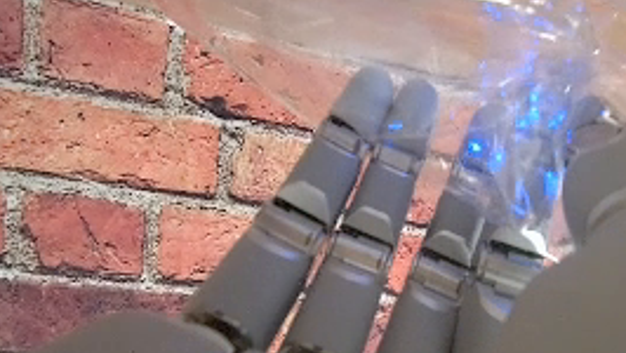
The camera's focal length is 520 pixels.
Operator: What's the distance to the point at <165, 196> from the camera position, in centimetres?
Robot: 49.2cm.
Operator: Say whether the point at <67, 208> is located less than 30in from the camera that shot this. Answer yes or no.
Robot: Yes.
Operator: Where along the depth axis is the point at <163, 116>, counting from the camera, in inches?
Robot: 19.3in.
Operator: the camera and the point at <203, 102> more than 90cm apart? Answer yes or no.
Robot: No.
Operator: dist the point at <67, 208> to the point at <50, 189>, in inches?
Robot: 0.7in.
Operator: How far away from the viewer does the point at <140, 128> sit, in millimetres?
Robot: 488mm.
